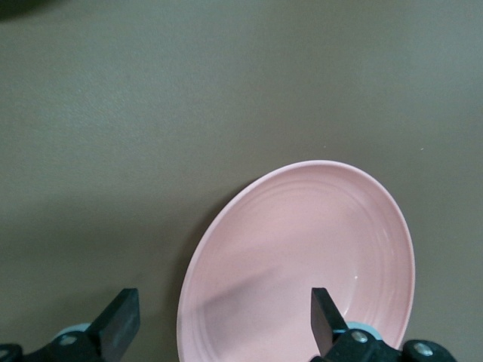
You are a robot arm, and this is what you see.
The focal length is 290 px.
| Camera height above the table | 0.189 m |
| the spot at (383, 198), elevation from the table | 0.025 m |
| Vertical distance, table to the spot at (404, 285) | 0.023 m |
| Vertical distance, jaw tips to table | 0.037 m |
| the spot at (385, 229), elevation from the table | 0.018 m |
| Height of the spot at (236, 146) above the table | 0.000 m |
